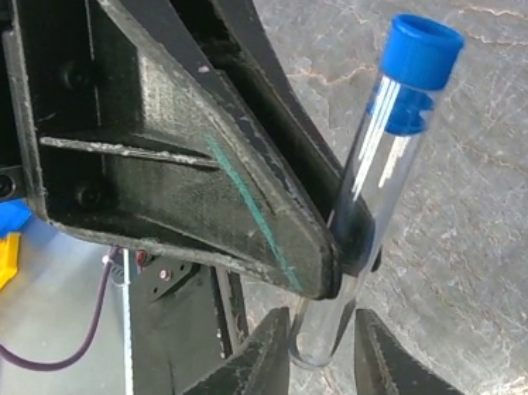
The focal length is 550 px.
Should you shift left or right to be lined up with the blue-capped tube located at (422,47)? right
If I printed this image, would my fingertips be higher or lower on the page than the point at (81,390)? higher
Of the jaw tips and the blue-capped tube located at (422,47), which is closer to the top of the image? the blue-capped tube located at (422,47)
